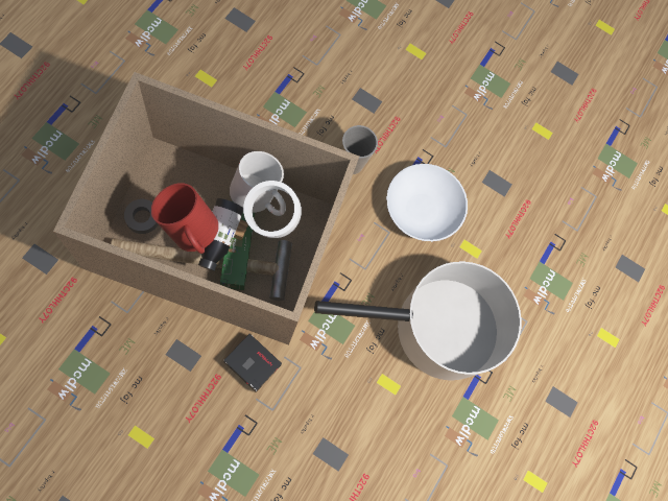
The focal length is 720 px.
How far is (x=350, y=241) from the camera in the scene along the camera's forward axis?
1.392 metres

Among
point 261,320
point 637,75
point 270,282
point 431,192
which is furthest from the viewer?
point 637,75

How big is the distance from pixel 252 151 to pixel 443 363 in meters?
0.526

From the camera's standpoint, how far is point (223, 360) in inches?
49.97

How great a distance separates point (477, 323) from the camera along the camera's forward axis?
137.2 centimetres

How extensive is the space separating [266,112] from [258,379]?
0.537m

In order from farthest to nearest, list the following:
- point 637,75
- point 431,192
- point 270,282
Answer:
point 637,75 → point 431,192 → point 270,282

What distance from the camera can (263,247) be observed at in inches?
53.68

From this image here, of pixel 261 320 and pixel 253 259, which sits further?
pixel 253 259

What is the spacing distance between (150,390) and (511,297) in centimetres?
66.0

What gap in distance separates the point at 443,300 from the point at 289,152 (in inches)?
16.06

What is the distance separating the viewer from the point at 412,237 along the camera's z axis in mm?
1361

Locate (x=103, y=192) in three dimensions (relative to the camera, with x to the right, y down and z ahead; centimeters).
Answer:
(-39.4, -9.9, 123.2)

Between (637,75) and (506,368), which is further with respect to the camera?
(637,75)

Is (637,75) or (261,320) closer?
(261,320)

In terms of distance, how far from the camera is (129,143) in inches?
50.15

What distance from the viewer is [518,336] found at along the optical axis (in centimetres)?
125.8

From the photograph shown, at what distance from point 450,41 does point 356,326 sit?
0.661m

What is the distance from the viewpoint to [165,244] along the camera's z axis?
1342mm

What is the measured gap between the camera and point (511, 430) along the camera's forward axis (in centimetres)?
132.5

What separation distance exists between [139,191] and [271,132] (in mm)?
323

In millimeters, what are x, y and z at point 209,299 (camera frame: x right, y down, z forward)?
(-204, 79, 1177)

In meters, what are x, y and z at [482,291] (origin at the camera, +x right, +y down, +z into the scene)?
(0.283, 0.078, 1.372)
